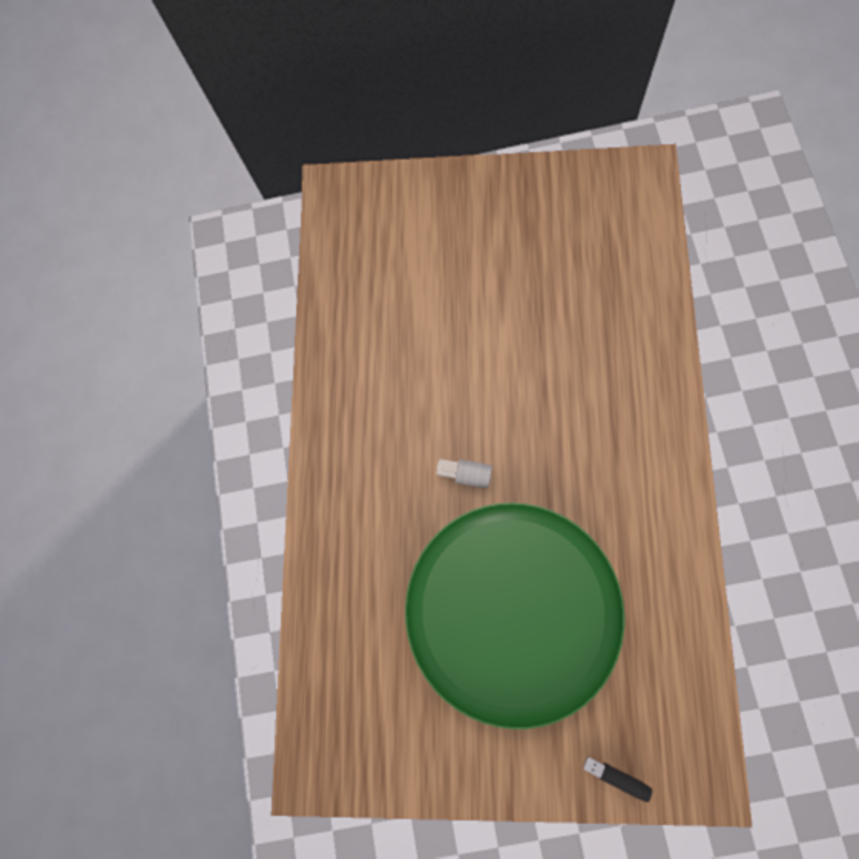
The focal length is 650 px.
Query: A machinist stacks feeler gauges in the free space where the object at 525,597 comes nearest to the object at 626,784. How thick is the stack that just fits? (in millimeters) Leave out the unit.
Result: 30
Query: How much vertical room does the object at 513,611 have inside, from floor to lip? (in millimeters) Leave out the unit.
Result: 15
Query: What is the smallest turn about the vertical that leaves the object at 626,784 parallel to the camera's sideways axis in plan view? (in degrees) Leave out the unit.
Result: 25
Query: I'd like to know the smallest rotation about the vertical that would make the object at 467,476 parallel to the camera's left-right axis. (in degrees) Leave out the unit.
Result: 12
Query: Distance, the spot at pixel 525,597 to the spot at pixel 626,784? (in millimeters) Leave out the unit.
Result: 133
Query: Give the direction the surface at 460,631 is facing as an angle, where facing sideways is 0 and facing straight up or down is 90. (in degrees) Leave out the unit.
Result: 90
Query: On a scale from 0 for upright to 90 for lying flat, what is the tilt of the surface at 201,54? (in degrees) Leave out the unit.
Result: 0
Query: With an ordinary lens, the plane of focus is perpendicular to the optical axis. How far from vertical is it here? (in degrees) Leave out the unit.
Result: 75
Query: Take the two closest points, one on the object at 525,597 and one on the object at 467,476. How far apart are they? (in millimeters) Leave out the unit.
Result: 15
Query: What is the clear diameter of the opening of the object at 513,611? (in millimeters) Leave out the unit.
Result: 149
